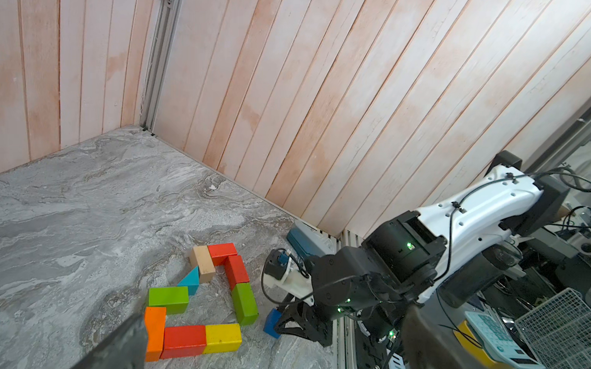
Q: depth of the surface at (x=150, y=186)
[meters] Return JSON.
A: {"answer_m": 0.589}
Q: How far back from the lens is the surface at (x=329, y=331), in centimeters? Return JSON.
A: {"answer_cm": 42.0}
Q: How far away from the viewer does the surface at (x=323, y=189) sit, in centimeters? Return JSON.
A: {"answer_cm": 83.9}
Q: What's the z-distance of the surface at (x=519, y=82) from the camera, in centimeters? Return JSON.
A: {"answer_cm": 65.8}
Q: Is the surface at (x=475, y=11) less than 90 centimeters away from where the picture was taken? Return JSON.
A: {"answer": true}
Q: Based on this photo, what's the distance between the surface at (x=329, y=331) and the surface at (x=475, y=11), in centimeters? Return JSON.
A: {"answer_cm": 70.5}
